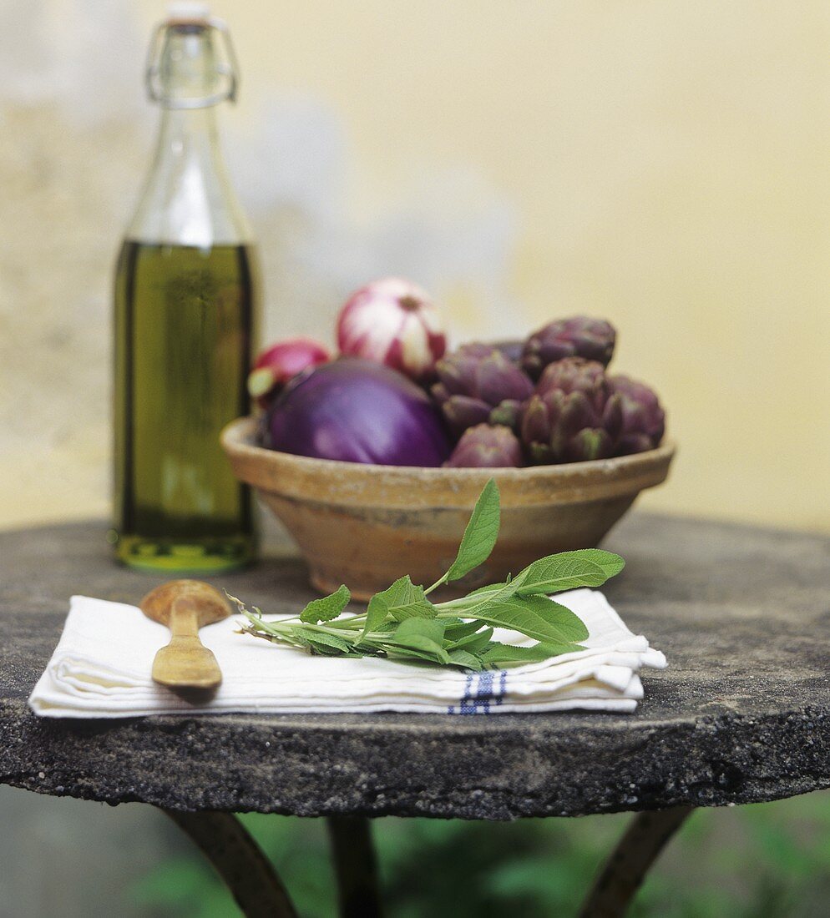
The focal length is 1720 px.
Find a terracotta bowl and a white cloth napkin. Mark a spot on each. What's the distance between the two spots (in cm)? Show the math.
Terracotta bowl: at (432, 510), depth ≈ 94.0 cm
White cloth napkin: at (326, 681), depth ≈ 78.6 cm
Difference in the image plane ≈ 8.9 cm
Depth difference = 94.0 - 78.6 = 15.4 cm
Total distance = √(difference in the image plane² + depth difference²) = √(8.9² + 15.4²) = 17.8 cm
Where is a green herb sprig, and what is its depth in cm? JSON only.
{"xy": [452, 618], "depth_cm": 80.3}
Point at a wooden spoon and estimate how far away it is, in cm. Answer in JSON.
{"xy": [184, 632], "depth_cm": 84.2}
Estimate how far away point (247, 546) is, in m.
1.132
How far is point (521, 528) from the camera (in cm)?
95.2
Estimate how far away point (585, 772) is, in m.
0.761
